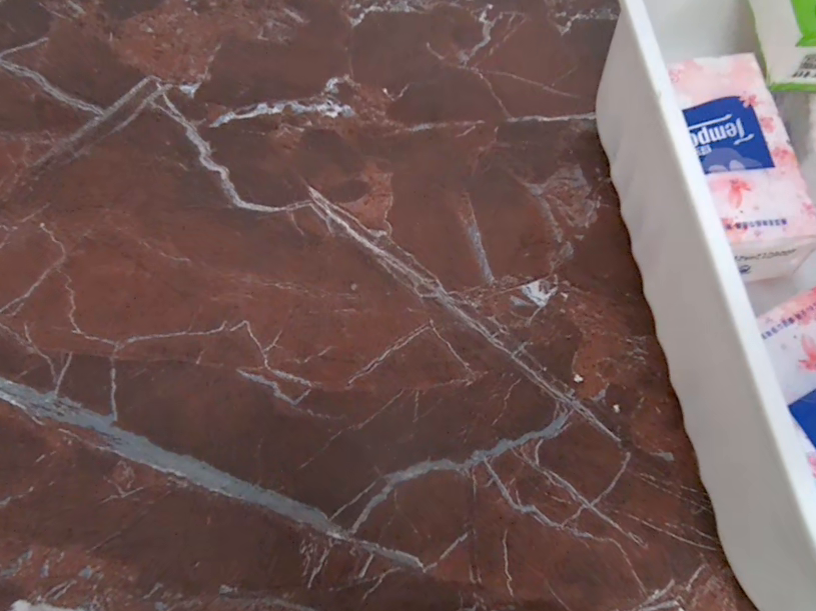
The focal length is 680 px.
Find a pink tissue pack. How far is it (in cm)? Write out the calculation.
Position in the image: (741, 143)
Edge pixels: (708, 57), (790, 271)
Span in pixels = sqrt((790 - 708)**2 + (271 - 57)**2) = 229 px
True span ~ 7.8 cm
Distance = focal length * true span / span in pixels = 680 * 7.8 / 229 = 23.2 cm
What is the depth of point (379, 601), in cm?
20.0
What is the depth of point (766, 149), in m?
0.229
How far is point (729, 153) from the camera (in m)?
0.228
